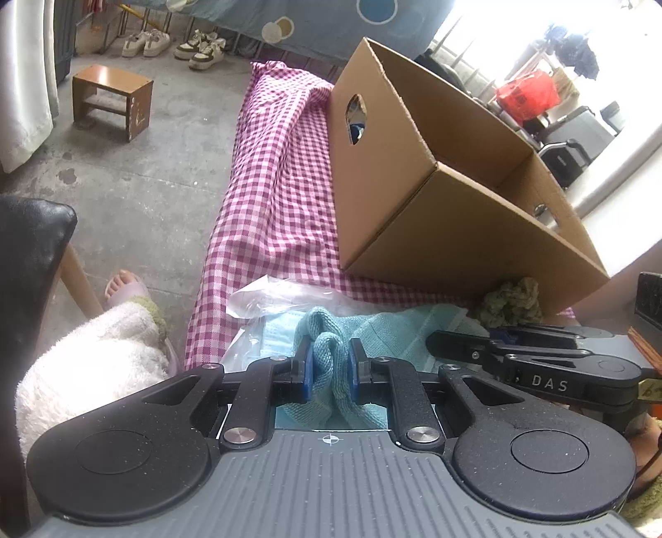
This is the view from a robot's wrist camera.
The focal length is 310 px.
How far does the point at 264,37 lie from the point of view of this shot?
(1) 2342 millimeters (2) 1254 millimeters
2
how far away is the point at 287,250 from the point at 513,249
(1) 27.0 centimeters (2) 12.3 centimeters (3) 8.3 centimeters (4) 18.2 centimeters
4
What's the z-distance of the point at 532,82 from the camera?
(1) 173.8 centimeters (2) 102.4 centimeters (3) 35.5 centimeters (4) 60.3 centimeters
2
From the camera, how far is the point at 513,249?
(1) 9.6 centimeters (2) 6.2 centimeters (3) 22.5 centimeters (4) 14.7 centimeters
3
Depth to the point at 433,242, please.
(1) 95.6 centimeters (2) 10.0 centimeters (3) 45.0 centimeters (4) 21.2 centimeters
4
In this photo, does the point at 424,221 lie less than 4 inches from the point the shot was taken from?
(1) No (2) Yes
1
